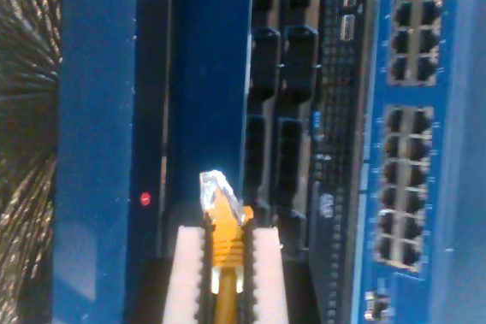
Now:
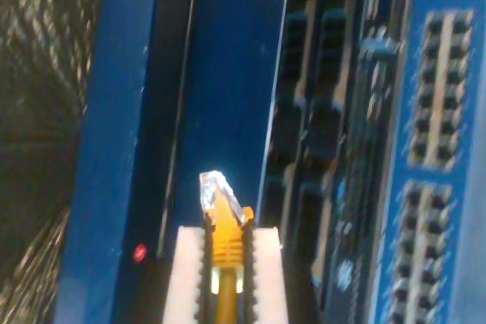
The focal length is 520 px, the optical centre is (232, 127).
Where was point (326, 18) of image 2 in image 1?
out of view
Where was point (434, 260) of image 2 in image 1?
[418, 188]
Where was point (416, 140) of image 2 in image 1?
[393, 61]
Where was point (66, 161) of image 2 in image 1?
[45, 112]
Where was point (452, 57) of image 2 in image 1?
out of view
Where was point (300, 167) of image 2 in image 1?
[278, 100]
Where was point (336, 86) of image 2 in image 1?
[308, 11]
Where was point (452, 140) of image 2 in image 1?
[431, 57]
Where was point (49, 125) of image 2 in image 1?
[21, 76]
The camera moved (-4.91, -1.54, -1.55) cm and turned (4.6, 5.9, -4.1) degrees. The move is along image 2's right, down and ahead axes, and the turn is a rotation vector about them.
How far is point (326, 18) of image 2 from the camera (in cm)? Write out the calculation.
In image 1: out of view, so can't triangulate
Depth ≈ 33.4 cm
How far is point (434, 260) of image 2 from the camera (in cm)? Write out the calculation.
In image 1: (418, 188)
Lens distortion: small
Corrected for the turn = (418, 188) rotated by (-4.6, -5.9, 4.1) degrees = (355, 239)
Shift in x = 355 − 434 = -79 px
Pixels from centre = 355 − 232 = 123 px
Depth = (focal length × move right − pixels from centre × move ahead) / shift = (520 × (-4.91) − 123 × (-1.55)) / (-79) = (-2553.2 − (-190.65)) / (-79) = -2362.55 / (-79) = 29.9 cm
